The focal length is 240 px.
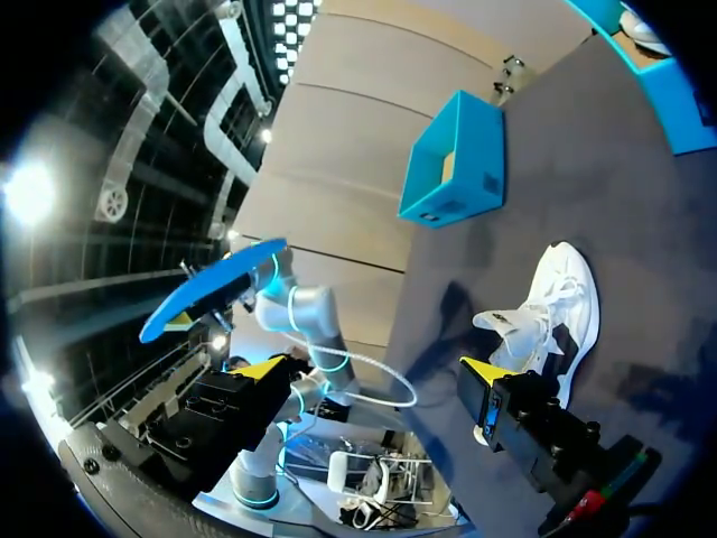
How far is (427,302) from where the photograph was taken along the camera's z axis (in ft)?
2.450

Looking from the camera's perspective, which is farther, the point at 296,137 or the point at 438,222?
the point at 296,137

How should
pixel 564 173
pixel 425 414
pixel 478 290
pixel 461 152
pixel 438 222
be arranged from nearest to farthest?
pixel 564 173 < pixel 461 152 < pixel 478 290 < pixel 425 414 < pixel 438 222

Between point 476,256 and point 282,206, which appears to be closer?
point 476,256

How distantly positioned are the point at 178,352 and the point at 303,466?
5038 mm

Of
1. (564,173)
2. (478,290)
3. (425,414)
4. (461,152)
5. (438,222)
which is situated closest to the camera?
(564,173)

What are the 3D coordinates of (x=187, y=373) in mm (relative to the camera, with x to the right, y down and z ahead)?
(-4876, 2565, 4325)

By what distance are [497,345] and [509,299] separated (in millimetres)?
90

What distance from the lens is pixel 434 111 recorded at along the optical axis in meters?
1.699

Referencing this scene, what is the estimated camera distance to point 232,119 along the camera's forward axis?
4029mm

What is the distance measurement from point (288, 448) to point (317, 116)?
3045 millimetres

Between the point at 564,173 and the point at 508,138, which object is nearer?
the point at 564,173

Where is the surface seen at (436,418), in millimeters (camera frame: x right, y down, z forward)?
(158, 365, 508)

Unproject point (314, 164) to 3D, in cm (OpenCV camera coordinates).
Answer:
(-49.6, -92.1, 175.3)

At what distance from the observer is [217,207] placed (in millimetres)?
4821

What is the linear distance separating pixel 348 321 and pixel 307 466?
58.76 inches

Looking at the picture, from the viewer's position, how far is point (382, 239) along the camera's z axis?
73.11 inches

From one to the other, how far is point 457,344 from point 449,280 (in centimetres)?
19.0

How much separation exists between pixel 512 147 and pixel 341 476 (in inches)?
93.28

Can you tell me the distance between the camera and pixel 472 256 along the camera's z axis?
1.813 feet

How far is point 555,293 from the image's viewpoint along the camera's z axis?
0.708ft

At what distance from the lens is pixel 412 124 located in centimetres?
173.6

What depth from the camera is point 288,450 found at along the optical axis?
5.634ft
